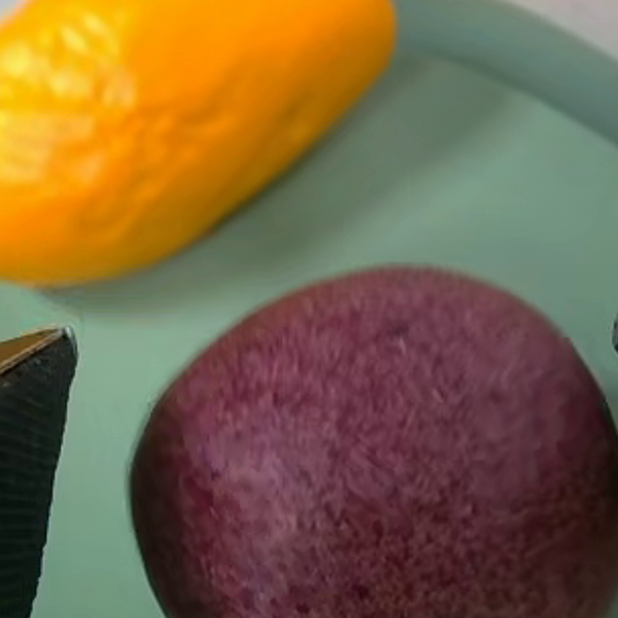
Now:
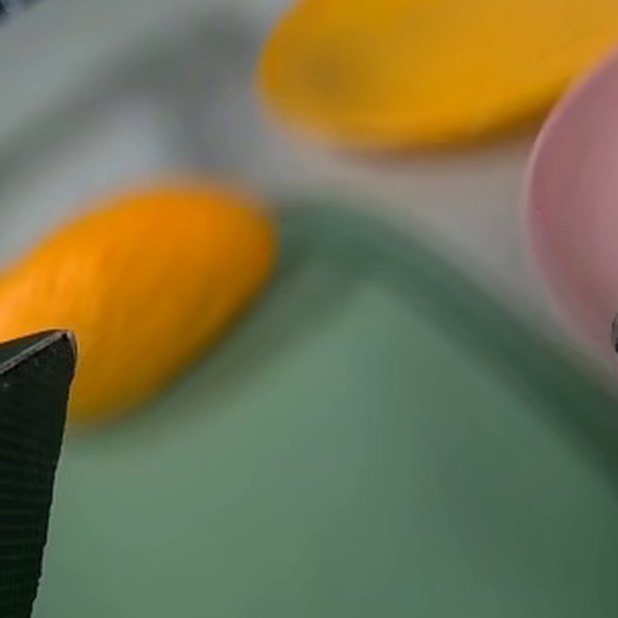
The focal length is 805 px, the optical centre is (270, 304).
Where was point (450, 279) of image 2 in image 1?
out of view
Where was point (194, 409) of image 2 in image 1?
[269, 262]
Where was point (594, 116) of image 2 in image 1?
out of view
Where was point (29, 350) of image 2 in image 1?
on the gripper
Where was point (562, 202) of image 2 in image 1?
out of view
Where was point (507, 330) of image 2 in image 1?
out of view
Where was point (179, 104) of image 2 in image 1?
out of view
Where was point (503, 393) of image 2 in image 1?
out of view
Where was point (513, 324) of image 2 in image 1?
out of view
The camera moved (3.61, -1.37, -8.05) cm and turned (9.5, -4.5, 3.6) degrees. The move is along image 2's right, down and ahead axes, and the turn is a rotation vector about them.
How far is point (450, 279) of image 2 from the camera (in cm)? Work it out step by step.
Same point in image 1: out of view, so can't triangulate
Depth ≈ 23.9 cm
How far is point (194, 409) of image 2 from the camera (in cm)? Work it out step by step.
Same point in image 1: (269, 262)
Lens distortion: small
With the camera's turn undone = (269, 262) rotated by (-9.5, 4.5, -3.6) degrees = (334, 394)
Parallax in x = 334 - 194 = 140 px
Pixels from centre = 334 - 270 = 64 px
Depth = (focal length · move right - pixels from centre · move ahead) / parallax = (805 · 3.61 - 64 · (-8.05)) / 140 = (2906.05 - (-515.2)) / 140 = 3421.25 / 140 = 24.4 cm
